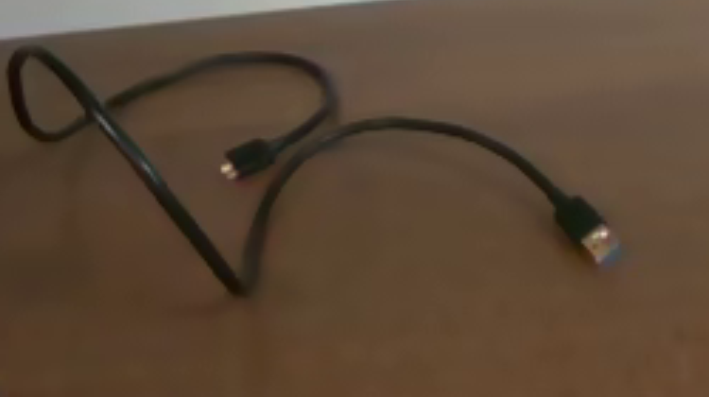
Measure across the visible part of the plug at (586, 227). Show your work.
Physical size: about 3.3 cm
Edges: (562, 203), (616, 257)
Size in the image = sqrt((616 - 562)^2 + (257 - 203)^2) = 76 px
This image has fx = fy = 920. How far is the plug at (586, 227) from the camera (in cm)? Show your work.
Depth = focal length * physical size / size in the image = 920 * 3.3 / 76 = 39.9 cm
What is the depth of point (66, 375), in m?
0.349
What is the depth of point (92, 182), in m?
0.464
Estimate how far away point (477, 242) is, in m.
0.395
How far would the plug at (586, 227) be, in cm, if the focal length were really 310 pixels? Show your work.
Depth = focal length * physical size / size in the image = 310 * 3.3 / 76 = 13.5 cm
